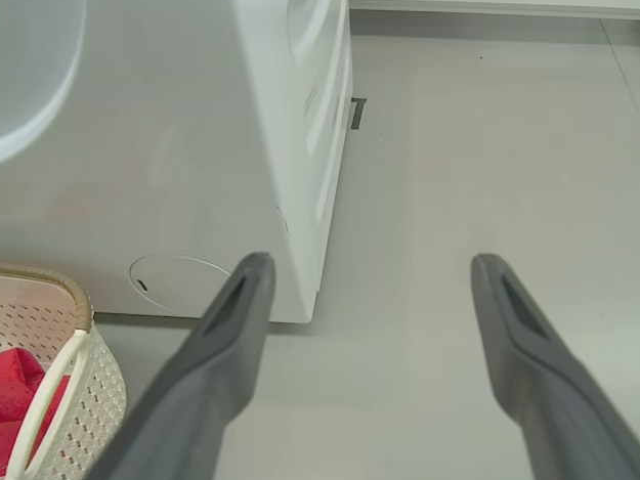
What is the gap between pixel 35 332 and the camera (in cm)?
48.4

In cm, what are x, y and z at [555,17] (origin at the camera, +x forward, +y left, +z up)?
(92.5, -45.9, 43.3)

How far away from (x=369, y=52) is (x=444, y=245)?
45.0cm

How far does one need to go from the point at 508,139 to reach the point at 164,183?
53.1 centimetres

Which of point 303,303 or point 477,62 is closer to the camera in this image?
point 303,303

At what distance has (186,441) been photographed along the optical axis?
0.211 feet

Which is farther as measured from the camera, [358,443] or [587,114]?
[587,114]

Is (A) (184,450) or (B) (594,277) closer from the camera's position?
(A) (184,450)

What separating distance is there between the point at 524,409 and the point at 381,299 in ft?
1.567

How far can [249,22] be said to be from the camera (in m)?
0.270

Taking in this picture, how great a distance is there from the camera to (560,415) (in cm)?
6.8

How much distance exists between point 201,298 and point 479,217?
0.351 metres

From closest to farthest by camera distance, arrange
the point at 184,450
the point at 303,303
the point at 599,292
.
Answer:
the point at 184,450, the point at 303,303, the point at 599,292

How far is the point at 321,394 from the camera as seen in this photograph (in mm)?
487

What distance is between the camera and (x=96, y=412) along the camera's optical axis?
16.03 inches

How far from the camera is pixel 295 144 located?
391mm

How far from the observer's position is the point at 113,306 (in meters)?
0.517

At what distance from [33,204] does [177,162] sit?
140 mm

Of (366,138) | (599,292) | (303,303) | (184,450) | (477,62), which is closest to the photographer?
(184,450)

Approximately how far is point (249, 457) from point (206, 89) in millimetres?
324

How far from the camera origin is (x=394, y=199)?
2.131 ft

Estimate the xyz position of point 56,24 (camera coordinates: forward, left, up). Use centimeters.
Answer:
(29.1, 15.2, 12.5)

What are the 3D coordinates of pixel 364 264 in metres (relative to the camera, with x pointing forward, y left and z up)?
(0.584, -0.052, -0.029)
